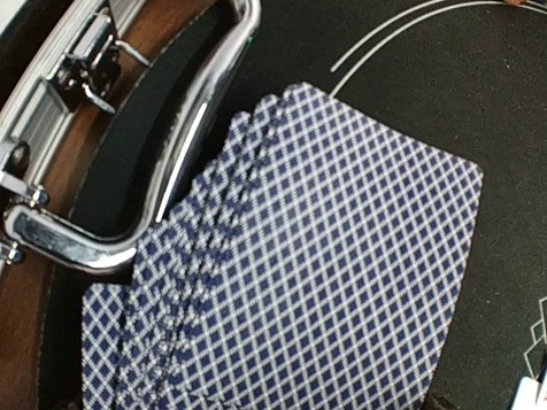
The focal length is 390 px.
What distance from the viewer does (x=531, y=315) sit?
0.402 feet

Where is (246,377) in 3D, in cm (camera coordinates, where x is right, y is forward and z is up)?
(-0.6, 8.3, -4.0)

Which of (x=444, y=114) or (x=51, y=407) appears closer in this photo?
(x=51, y=407)

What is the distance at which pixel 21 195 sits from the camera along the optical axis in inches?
3.02

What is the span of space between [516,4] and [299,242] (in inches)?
6.84

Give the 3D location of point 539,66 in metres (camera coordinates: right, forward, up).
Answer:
(0.130, 0.151, 0.069)

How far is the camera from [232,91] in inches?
4.62

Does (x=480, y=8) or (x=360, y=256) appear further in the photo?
(x=480, y=8)

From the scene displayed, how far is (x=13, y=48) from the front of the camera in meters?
0.073

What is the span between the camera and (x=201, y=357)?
0.083 meters

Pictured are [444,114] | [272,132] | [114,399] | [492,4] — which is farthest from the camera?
[492,4]

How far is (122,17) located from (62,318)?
0.093 m

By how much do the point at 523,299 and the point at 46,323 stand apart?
162 millimetres

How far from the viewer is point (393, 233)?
96mm

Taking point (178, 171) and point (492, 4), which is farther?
point (492, 4)

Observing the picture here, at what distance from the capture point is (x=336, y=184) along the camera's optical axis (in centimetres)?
9.7

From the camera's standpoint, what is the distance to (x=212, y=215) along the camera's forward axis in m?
0.092

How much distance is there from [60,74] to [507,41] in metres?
0.181

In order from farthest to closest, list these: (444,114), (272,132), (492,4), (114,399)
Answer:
1. (492,4)
2. (444,114)
3. (272,132)
4. (114,399)

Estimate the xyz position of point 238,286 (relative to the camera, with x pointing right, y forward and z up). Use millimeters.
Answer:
(-8, 88, -19)

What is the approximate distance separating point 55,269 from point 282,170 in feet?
0.226

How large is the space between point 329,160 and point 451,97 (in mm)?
70

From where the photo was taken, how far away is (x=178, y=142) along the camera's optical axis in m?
0.098
